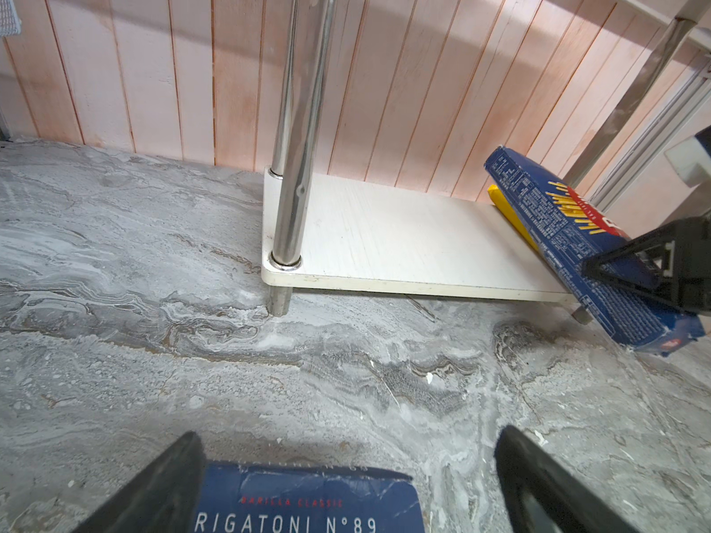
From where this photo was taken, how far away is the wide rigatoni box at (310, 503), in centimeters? Along the camera's viewing axis, the wide rigatoni box at (310, 503) is 14.7 cm out.
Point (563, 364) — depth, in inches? Along the camera's viewing axis, point (563, 364) is 15.0 in out.
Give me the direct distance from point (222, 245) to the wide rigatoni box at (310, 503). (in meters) A straight line from point (222, 245) to the wide rigatoni box at (310, 503) would be 0.287 m long.
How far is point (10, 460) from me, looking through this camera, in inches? The z-distance from the camera to point (10, 460) is 6.9 in.
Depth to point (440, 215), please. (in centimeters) The distance from the camera to point (440, 215) is 43.4 cm.
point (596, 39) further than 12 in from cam Yes
